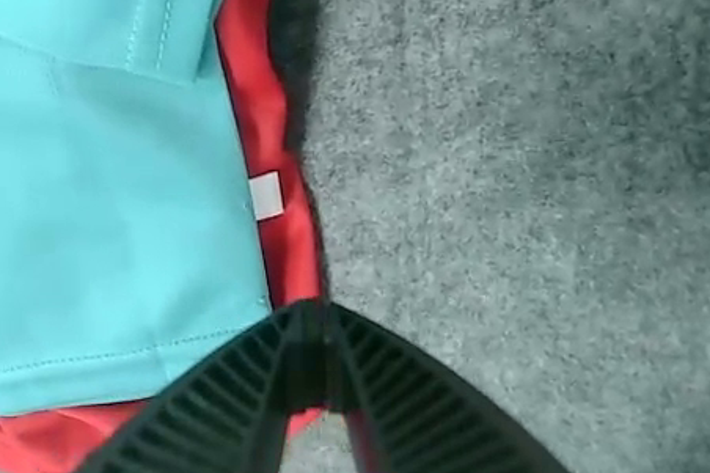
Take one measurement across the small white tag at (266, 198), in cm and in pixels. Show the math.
Physical size ≈ 1.4 cm
Endpoints: (262, 174), (270, 218)
Apparent size = √((270 − 262)² + (218 − 174)²) = 45 px
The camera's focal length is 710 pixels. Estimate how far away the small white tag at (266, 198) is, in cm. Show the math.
Distance from the camera = focal length × physical size / apparent size = 710 × 1.4 / 45 = 22.1 cm
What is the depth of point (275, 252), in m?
0.22
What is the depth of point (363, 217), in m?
0.23
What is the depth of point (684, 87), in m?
0.20
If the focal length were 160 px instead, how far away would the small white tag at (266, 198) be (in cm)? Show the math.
Distance from the camera = focal length × physical size / apparent size = 160 × 1.4 / 45 = 5.0 cm
